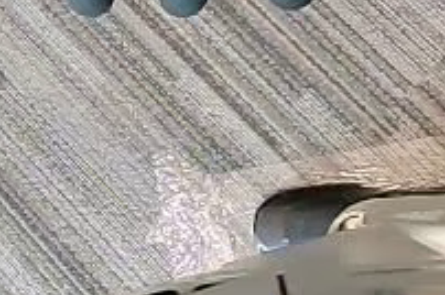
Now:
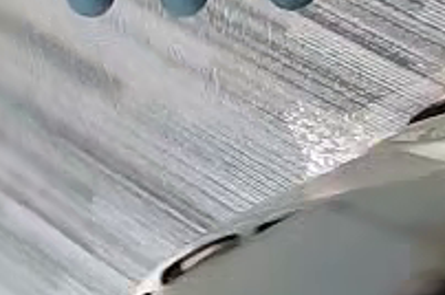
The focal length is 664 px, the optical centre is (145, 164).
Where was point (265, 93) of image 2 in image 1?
[140, 132]
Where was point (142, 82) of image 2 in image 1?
[28, 88]
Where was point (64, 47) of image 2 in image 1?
out of view
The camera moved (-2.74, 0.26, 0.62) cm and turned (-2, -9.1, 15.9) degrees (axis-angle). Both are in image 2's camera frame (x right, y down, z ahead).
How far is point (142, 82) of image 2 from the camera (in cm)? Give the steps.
Match in image 1: (28, 88)
Lens distortion: small
Corrected for the turn = (28, 88) rotated by (2, 9.1, -15.9) degrees = (114, 86)
Parallax in x = 114 - 142 = -28 px
Pixels from centre = 114 - 145 = -31 px
Depth = (focal length * move right - pixels from centre * move ahead) / parallax = (664 * (-2.74) - (-31) * 0.62) / (-28) = (-1819.36 - (-19.22)) / (-28) = -1800.14 / (-28) = 64.3 cm
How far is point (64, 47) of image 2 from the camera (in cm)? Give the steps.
Match in image 1: out of view, so can't triangulate
Depth by eye ≈ 67.8 cm
